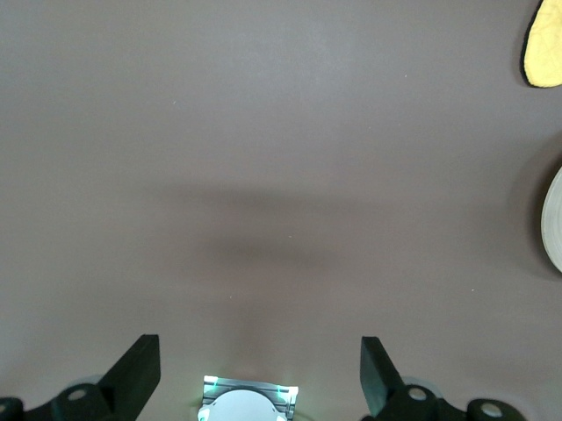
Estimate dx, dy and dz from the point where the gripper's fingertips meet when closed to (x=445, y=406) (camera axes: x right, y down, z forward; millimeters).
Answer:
(60, -3, -61)

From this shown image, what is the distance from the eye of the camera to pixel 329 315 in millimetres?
660

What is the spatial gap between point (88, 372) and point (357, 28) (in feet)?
2.717

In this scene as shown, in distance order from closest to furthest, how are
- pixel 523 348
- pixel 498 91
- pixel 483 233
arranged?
1. pixel 498 91
2. pixel 483 233
3. pixel 523 348

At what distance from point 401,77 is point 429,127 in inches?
3.71

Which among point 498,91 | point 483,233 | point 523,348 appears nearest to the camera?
point 498,91

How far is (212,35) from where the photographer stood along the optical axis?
1.717 ft

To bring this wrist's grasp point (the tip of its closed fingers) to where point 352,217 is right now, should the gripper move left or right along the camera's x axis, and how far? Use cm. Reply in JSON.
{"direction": "right", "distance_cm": 13.2}

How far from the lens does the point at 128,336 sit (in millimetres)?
678

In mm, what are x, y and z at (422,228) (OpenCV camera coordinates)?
(250, 25, 609)

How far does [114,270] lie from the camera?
637mm

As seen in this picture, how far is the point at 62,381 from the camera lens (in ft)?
2.331

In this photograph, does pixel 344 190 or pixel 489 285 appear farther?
pixel 489 285

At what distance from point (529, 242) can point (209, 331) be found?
62.6cm

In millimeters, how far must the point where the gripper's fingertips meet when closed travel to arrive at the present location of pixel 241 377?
612

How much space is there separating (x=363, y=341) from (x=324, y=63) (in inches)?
19.13

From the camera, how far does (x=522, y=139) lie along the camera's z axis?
0.564 m

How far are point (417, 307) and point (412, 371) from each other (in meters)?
0.151

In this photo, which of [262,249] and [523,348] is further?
[523,348]

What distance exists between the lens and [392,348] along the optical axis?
0.682 meters

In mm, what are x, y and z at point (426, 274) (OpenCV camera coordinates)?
(267, 114, 635)

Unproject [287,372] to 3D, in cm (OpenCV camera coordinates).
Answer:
(0.8, 32.6, 69.9)

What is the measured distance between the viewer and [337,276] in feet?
2.089

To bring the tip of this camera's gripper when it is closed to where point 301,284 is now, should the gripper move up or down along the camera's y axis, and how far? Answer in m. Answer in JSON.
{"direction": "down", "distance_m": 0.070}

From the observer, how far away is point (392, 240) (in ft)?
2.020

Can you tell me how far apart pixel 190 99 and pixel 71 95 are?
7.70 inches

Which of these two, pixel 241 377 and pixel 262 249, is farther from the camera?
pixel 241 377
